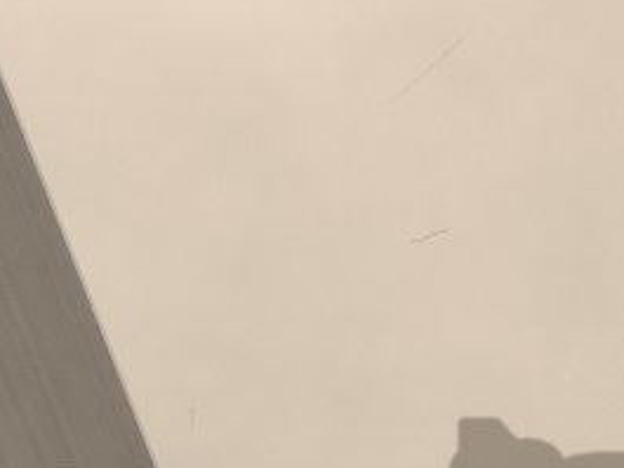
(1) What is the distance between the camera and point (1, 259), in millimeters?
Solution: 925 mm.
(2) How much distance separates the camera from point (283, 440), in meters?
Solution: 0.265 m.
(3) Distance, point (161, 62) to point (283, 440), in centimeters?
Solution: 9.7 cm.
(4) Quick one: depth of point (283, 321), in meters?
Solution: 0.257 m.
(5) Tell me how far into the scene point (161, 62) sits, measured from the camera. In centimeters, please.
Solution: 24.4 cm.
